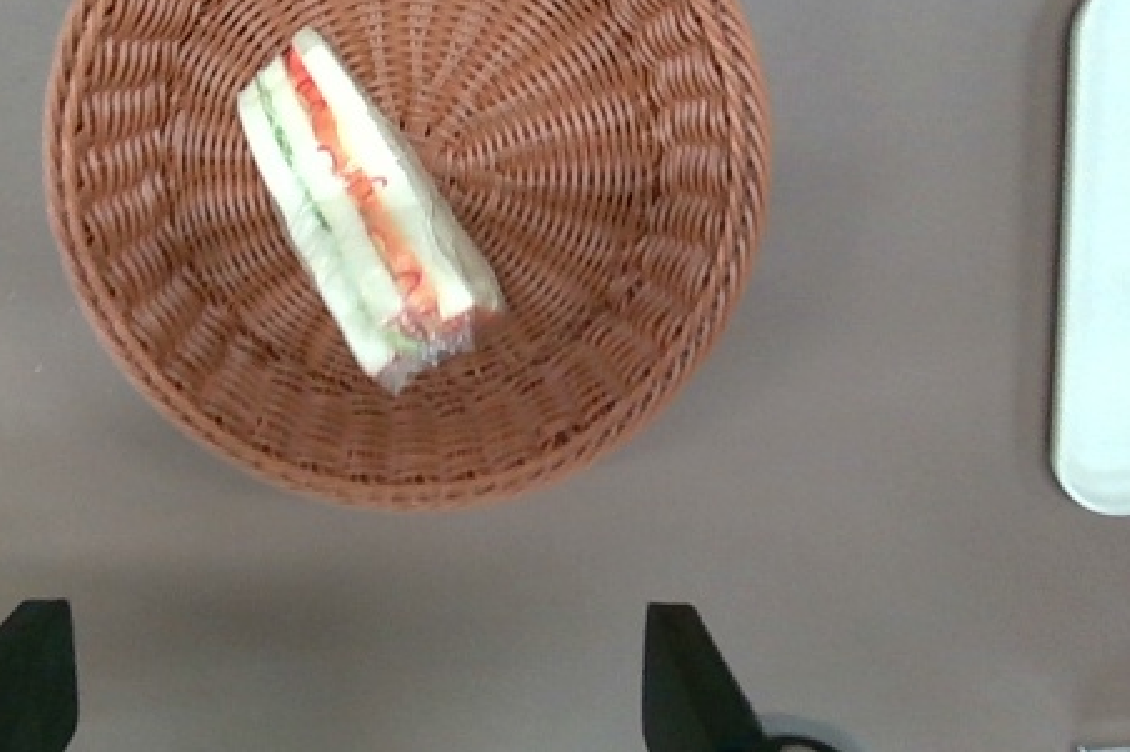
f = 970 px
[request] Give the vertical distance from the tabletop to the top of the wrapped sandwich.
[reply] About 12.7 centimetres
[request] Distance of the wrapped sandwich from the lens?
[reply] About 34.9 centimetres
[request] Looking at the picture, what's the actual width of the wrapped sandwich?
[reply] About 5.6 centimetres
